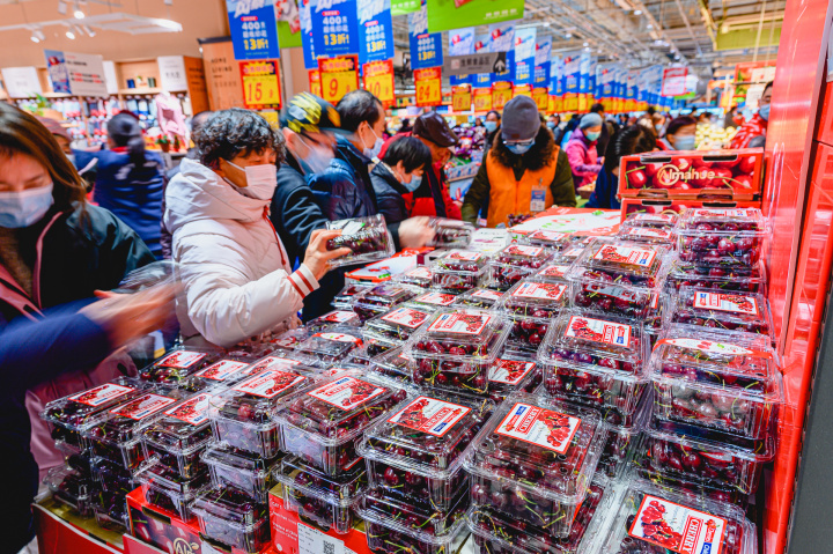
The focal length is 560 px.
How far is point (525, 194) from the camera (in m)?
2.896
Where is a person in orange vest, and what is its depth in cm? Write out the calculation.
Position in the image: (521, 170)
Edge pixels: (498, 226), (537, 108)
Apparent size = sqrt((537 - 498)^2 + (226 - 108)^2) = 124 px
Actual size: about 64.1 cm
Depth = focal length * actual size / apparent size = 560 * 64.1 / 124 = 289.5 cm
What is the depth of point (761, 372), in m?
0.920
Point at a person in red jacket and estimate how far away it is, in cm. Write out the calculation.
Position in the image: (436, 174)
Edge pixels: (429, 111), (434, 216)
Apparent size = sqrt((434 - 429)^2 + (216 - 111)^2) = 105 px
Actual size: about 52.3 cm
Depth = focal length * actual size / apparent size = 560 * 52.3 / 105 = 278.9 cm
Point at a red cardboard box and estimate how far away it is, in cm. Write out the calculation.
Position in the image: (693, 175)
Edge pixels: (619, 176), (763, 174)
Apparent size = sqrt((763 - 619)^2 + (176 - 174)^2) = 144 px
Actual size: about 44.7 cm
Depth = focal length * actual size / apparent size = 560 * 44.7 / 144 = 173.8 cm
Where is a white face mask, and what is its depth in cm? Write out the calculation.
Position in the image: (257, 181)
Edge pixels: (225, 178), (277, 182)
Apparent size = sqrt((277 - 225)^2 + (182 - 178)^2) = 52 px
Actual size: about 14.1 cm
Depth = focal length * actual size / apparent size = 560 * 14.1 / 52 = 151.8 cm
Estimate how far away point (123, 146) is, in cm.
301.4
